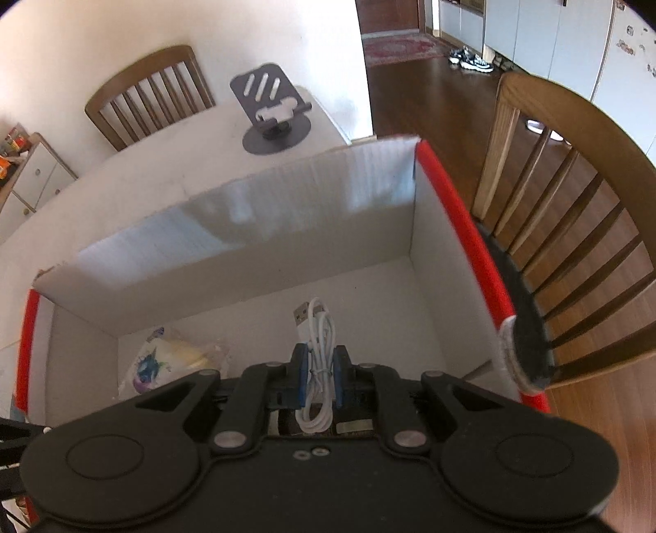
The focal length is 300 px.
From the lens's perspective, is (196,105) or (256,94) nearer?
(256,94)

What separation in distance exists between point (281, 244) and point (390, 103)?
1.643 m

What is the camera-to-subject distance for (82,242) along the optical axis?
1.046ft

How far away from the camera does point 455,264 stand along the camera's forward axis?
0.124 m

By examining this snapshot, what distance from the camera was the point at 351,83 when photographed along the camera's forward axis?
3.240ft

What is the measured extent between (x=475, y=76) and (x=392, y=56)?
1.995 ft

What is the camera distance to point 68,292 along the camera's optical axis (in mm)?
166

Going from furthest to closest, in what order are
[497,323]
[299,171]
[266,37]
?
1. [266,37]
2. [299,171]
3. [497,323]

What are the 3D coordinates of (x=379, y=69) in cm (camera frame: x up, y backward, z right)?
(139.6, -165.0, 38.5)

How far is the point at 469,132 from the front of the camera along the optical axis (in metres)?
1.270

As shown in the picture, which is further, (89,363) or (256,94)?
(256,94)

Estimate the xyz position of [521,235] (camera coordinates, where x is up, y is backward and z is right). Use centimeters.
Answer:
(8.3, -47.2, 36.9)

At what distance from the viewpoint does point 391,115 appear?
4.616 ft

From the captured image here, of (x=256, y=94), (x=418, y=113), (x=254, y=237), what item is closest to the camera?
(x=254, y=237)

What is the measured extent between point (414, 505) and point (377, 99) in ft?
5.953

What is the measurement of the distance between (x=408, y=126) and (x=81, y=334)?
5.072 ft

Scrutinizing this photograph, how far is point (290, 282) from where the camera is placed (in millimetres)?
219

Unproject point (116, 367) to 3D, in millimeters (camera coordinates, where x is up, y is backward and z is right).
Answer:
(-77, -221, -181)

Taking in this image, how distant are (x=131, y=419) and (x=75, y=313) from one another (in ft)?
0.666

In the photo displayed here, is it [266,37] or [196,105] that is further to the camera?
[196,105]

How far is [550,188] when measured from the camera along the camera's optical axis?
1.204 ft

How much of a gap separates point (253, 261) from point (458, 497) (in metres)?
0.170

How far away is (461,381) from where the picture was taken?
82 mm
